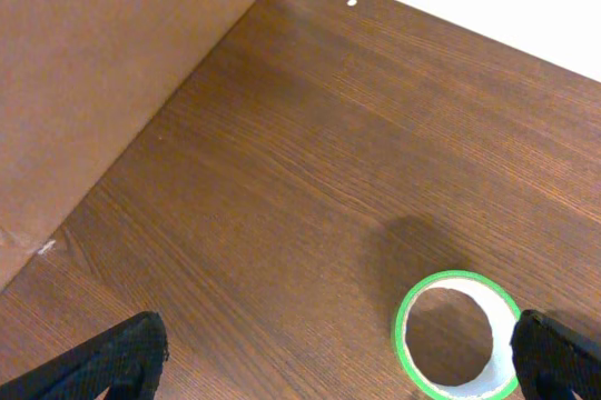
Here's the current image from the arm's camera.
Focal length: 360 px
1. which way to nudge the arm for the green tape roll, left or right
Right
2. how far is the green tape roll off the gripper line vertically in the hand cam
Down by 15.1 cm
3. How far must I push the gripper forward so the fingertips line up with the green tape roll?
9.7 cm
